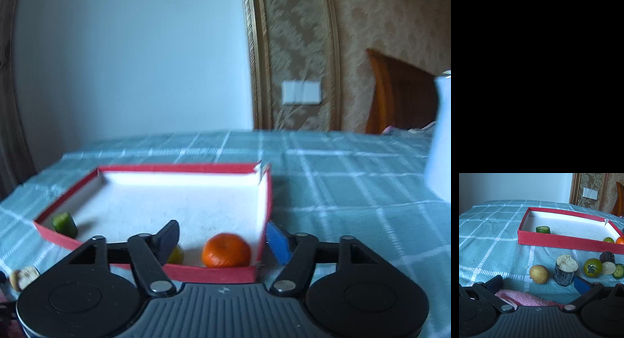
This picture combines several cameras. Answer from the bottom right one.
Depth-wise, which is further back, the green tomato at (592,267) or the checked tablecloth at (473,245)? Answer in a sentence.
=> Of the green tomato at (592,267) and the checked tablecloth at (473,245), the one sitting further away is the checked tablecloth.
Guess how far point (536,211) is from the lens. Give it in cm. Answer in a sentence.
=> The distance between the lens and point (536,211) is 35.1 centimeters.
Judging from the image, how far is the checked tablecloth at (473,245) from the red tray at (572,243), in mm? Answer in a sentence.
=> Going straight from the checked tablecloth at (473,245) to the red tray at (572,243) covers 220 millimeters.
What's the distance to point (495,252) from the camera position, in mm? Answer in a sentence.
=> Seen from the camera, point (495,252) lies at a depth of 203 millimeters.
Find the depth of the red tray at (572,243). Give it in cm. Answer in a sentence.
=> The estimated depth of the red tray at (572,243) from the camera is 21.9 centimeters.
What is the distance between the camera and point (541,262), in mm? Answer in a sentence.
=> The distance from the camera to point (541,262) is 193 millimeters.
